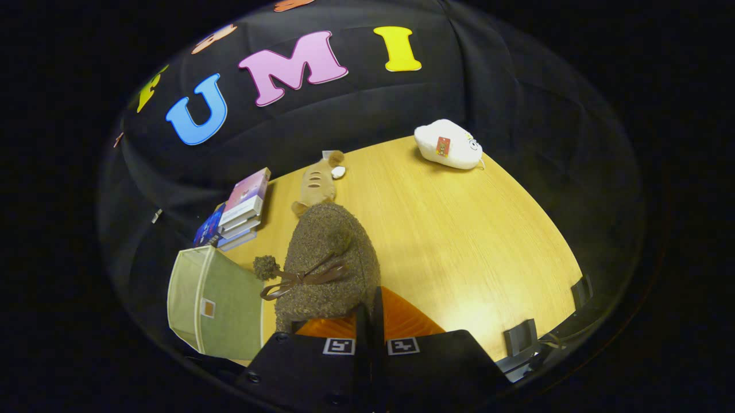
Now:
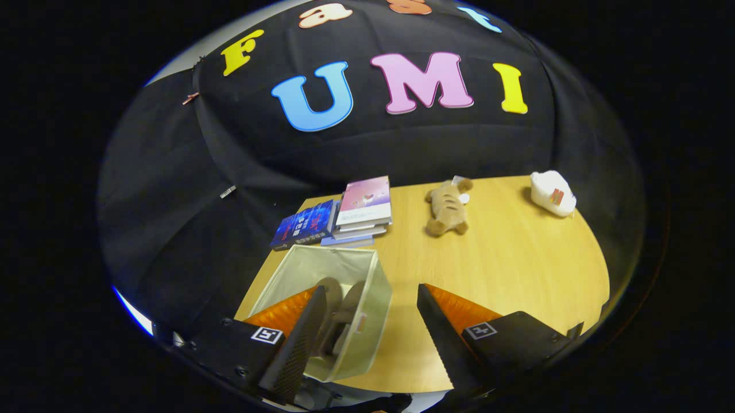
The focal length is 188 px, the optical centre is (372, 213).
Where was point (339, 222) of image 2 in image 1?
[221, 223]
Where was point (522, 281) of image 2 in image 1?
[403, 256]
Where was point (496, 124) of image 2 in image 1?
[382, 86]
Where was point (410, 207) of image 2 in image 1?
[291, 192]
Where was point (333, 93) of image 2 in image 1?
[210, 104]
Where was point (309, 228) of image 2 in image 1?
[208, 233]
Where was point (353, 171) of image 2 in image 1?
[245, 169]
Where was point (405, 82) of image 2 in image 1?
[270, 73]
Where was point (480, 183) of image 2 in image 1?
[366, 151]
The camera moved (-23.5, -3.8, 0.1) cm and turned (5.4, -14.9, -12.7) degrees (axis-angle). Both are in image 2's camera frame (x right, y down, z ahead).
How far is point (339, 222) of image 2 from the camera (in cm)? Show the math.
Same point in image 1: (221, 223)
Lens distortion: too large to triangulate
Estimated depth ≈ 52.4 cm
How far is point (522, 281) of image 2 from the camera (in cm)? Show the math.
Same point in image 1: (403, 256)
Lens distortion: too large to triangulate
Estimated depth ≈ 30.8 cm
